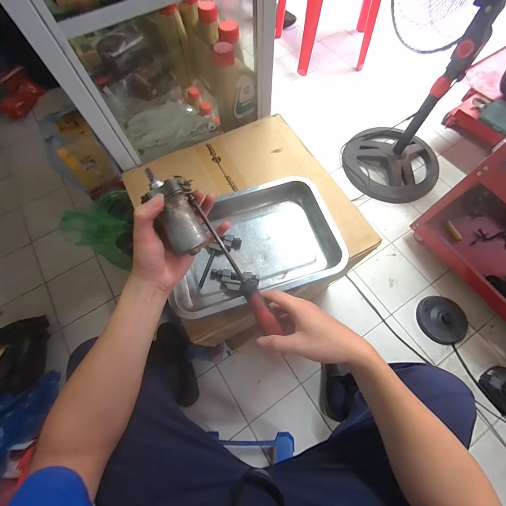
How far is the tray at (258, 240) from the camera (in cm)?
46.9
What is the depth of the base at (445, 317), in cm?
87.0
